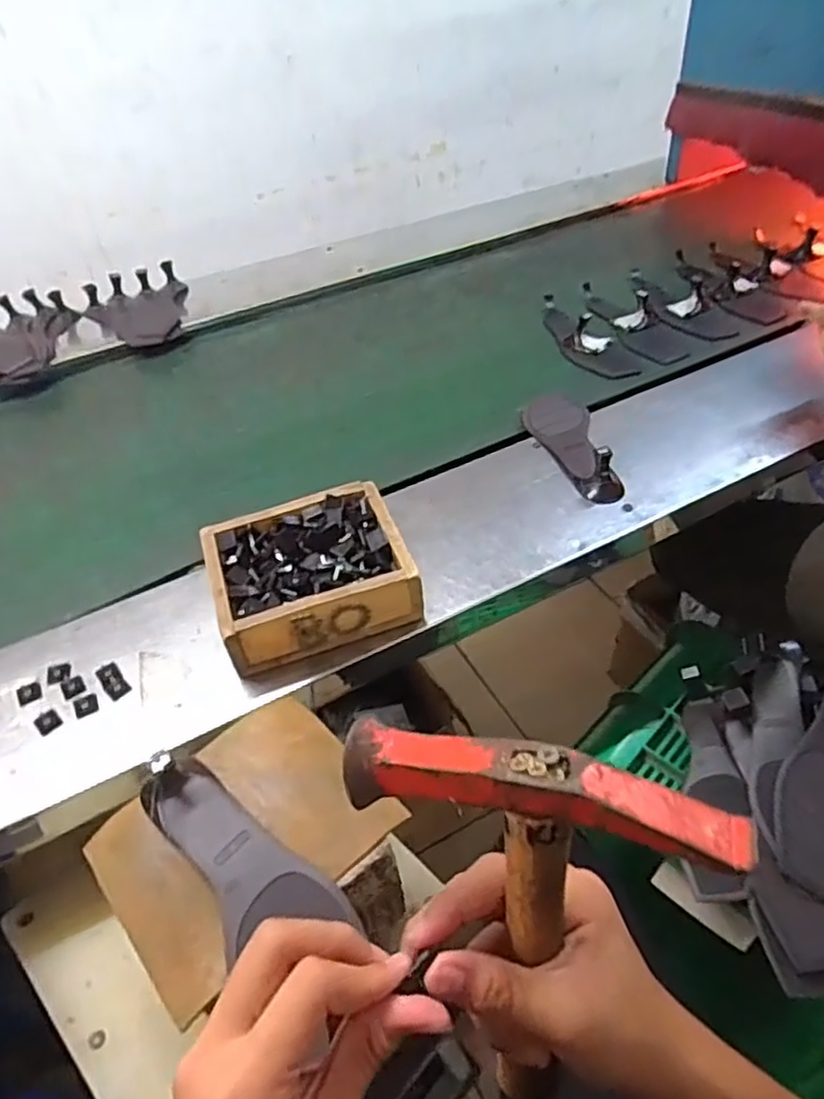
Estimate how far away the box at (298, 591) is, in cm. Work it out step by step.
Endpoints: (215, 616), (412, 555)
Physical size ≈ 19.8 cm
Size in the image = √((412 − 215)² + (616 − 555)²) = 206 px
Focal length ≈ 690 px
Distance from the camera = focal length × physical size ÷ size in the image = 690 × 19.8 ÷ 206 = 66.3 cm
